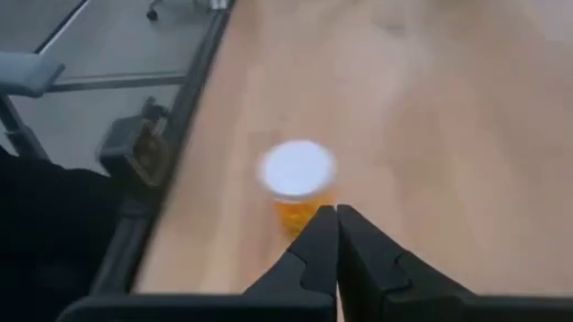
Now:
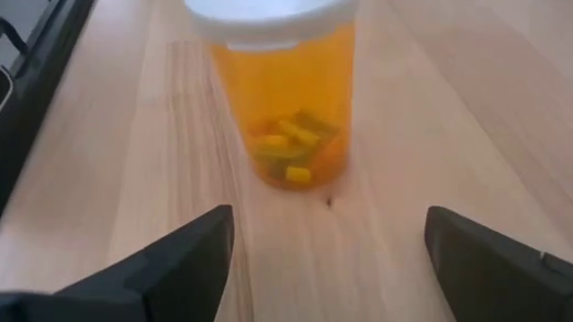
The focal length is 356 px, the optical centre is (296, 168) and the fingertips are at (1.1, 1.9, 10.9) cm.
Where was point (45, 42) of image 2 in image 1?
[179, 113]
